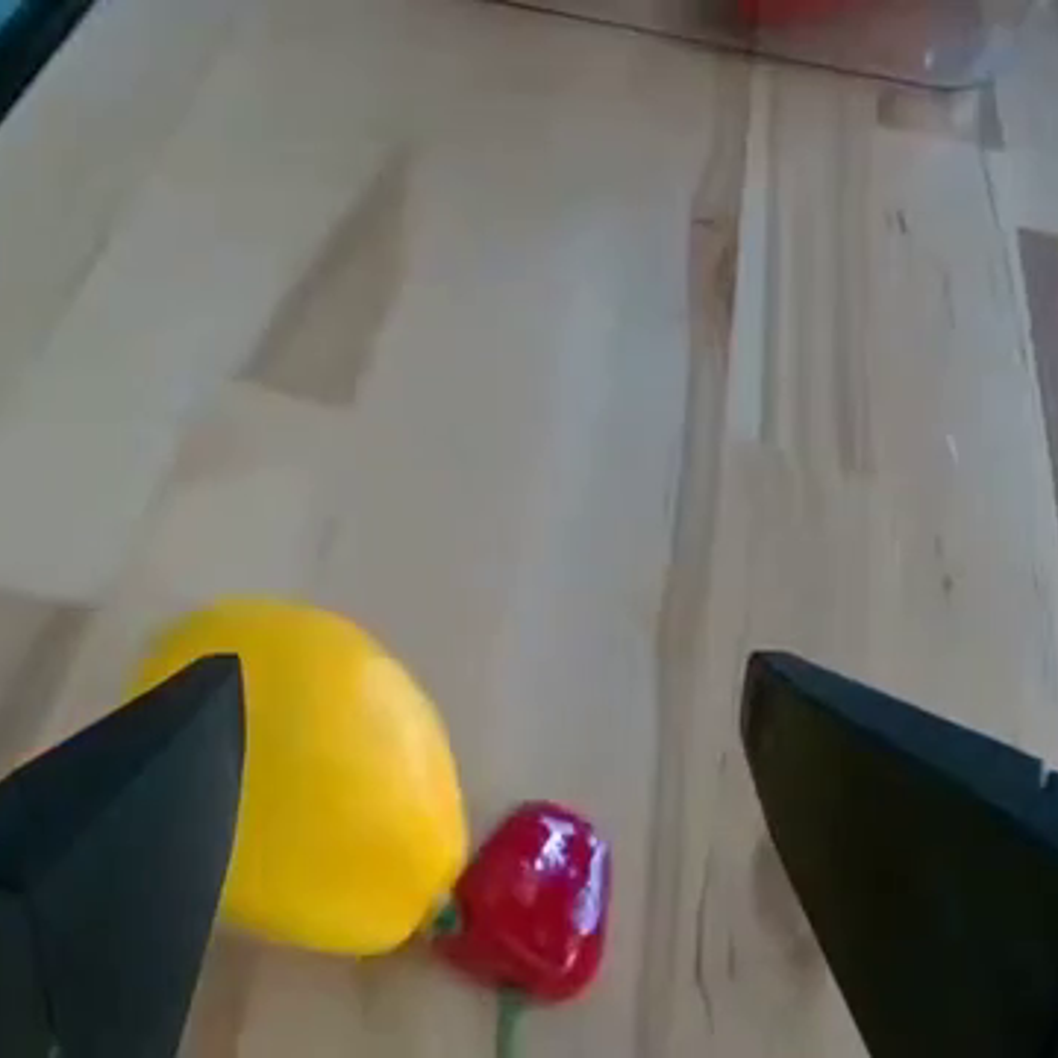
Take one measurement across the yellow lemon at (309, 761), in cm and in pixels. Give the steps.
True size ≈ 6.1 cm
Endpoints: (249, 600), (380, 949)
Apparent size = √((380 − 249)² + (949 − 600)²) = 373 px
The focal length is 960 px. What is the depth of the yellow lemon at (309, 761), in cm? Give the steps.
Distance = focal length × true size ÷ apparent size = 960 × 6.1 ÷ 373 = 15.7 cm
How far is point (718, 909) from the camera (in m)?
0.185
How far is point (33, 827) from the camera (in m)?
0.065
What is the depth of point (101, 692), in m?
0.197
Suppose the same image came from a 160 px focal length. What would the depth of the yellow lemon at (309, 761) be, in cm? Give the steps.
Distance = focal length × true size ÷ apparent size = 160 × 6.1 ÷ 373 = 2.6 cm
